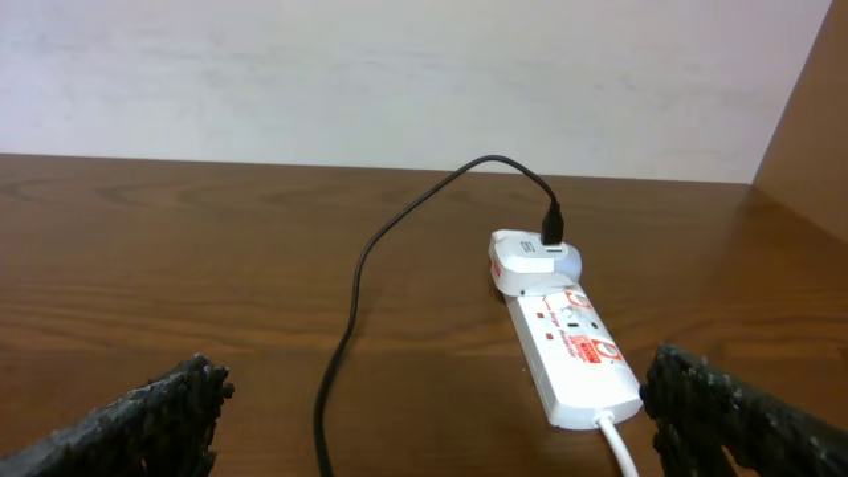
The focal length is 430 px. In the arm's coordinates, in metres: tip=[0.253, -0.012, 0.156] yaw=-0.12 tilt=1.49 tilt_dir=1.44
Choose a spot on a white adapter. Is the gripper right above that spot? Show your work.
White adapter: pixel (587, 384)
Going straight down, the gripper lands: below the image
Offset right in the image ~ 0.114 m
Offset up in the image ~ 0.127 m
Image right, in the arm's axes = (cos(yaw), sin(yaw)) = (cos(-0.12), sin(-0.12)) = (0.993, -0.120)
Image up, in the arm's axes = (-sin(yaw), cos(yaw)) = (0.120, 0.993)
Move = offset right * image right + offset up * image up = 0.114 * (0.993, -0.120) + 0.127 * (0.120, 0.993) = (0.128, 0.112) m
Target = tip + move = (0.253, -0.012) + (0.128, 0.112) = (0.381, 0.100) m
Distance to move = sqrt(0.128**2 + 0.112**2) = 0.170 m
Lined up (within 0.02 m)? 0.170 >= 0.02, so no
